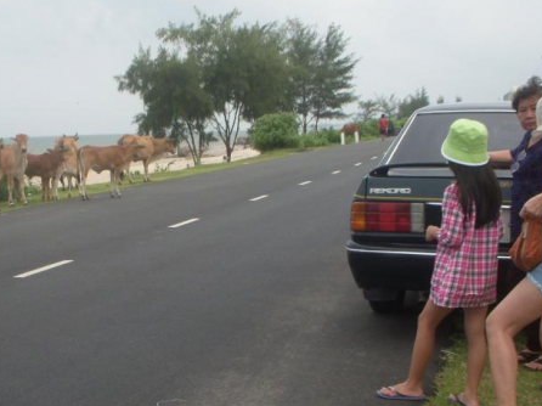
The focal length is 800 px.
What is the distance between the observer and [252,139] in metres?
52.5

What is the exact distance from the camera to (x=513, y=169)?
5.39 metres

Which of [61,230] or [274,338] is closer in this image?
[274,338]

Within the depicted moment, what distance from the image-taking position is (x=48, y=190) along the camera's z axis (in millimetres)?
21788

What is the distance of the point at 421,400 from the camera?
5.11 meters

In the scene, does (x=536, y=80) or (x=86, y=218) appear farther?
(x=86, y=218)

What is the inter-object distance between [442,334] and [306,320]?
121cm

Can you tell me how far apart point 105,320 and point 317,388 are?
8.67 feet

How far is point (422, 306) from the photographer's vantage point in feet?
24.8

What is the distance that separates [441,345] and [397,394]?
1.33 metres

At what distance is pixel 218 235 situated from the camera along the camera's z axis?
41.2 ft

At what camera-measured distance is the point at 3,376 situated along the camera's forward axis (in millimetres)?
5667

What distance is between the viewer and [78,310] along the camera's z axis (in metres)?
7.67

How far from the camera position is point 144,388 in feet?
17.7

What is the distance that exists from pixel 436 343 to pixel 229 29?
49124 mm

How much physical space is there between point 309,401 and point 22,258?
22.6 ft

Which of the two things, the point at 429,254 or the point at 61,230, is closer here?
the point at 429,254

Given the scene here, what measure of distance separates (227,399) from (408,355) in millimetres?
1589

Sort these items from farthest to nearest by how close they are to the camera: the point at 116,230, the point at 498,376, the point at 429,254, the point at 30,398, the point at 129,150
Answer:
1. the point at 129,150
2. the point at 116,230
3. the point at 429,254
4. the point at 30,398
5. the point at 498,376

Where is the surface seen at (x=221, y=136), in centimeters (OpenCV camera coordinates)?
(-344, -461, 5568)

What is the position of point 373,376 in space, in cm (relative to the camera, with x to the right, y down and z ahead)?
(71, 120, 561)

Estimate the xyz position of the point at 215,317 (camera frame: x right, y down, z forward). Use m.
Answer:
(-0.51, 1.05, 7.32)

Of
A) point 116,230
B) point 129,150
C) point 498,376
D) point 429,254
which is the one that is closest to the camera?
point 498,376
